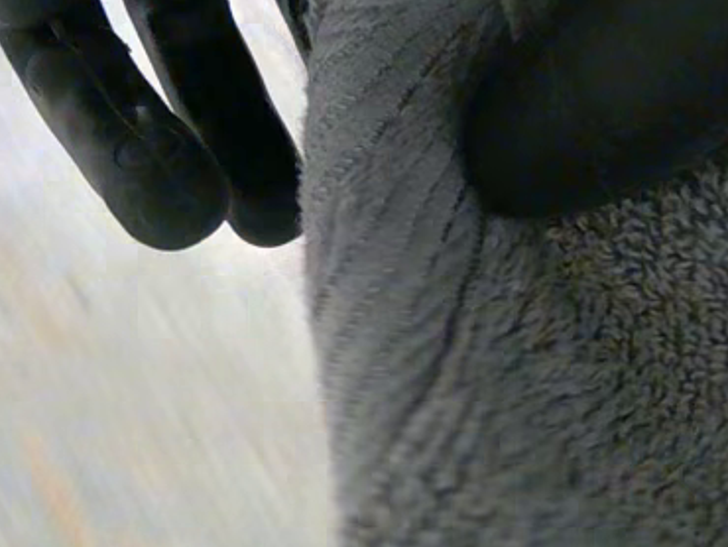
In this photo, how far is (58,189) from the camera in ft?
2.15

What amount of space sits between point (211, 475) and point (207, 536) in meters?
0.04

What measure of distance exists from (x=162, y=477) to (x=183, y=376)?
0.236 feet

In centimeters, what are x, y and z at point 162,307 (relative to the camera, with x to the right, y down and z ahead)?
(-15.2, 2.6, 59.3)

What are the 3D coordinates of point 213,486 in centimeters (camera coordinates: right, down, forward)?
(-10.0, 14.3, 52.4)

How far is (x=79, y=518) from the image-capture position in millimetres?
525

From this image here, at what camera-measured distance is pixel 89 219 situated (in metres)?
0.64

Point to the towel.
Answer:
(585, 461)

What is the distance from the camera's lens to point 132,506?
0.52 m

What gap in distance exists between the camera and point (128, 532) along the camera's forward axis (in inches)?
20.34

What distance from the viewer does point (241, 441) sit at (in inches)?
21.13

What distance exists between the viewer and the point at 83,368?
0.58 meters

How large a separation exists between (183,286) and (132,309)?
0.04m

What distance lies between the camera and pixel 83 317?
59.6 centimetres
